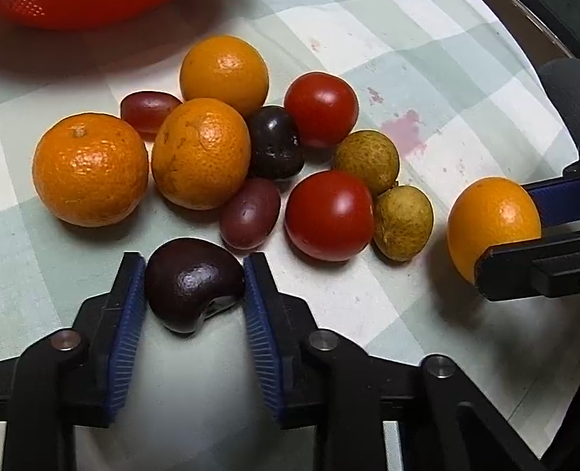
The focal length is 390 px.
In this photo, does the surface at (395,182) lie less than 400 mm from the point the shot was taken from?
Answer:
Yes.
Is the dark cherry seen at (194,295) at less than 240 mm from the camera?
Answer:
Yes.
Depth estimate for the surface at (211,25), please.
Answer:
About 183 mm.
